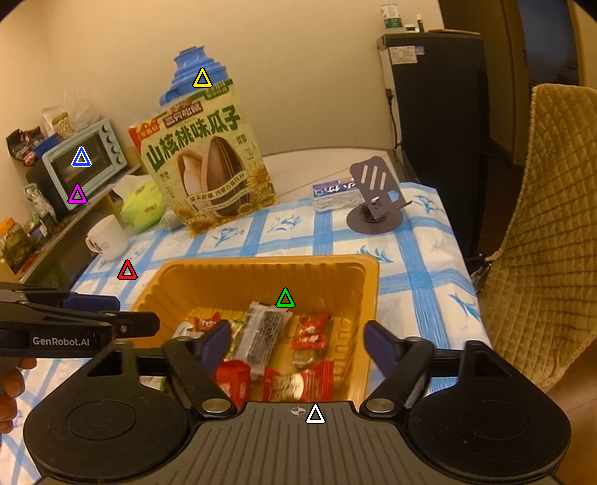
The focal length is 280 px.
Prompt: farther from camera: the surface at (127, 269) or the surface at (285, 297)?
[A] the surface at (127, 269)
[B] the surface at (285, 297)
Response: [A]

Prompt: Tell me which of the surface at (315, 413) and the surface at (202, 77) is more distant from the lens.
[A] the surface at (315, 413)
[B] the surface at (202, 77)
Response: [B]

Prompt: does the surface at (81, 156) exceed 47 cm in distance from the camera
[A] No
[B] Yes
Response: [B]

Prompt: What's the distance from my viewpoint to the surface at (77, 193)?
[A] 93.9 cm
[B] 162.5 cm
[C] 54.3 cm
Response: [A]

